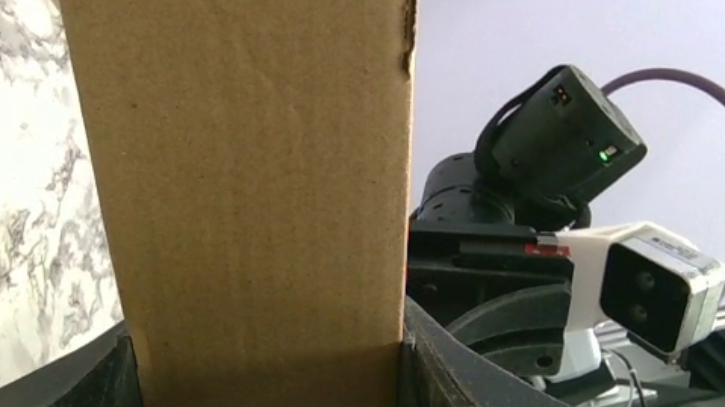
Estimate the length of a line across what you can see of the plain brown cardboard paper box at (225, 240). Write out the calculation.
True size ≈ 4.9 cm
Edges: (114, 264), (405, 203)
Size in pixels = √((405 − 114)² + (264 − 203)²) = 297 px
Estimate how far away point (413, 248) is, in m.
0.29
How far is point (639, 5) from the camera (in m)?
0.71
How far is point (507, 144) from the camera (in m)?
0.32
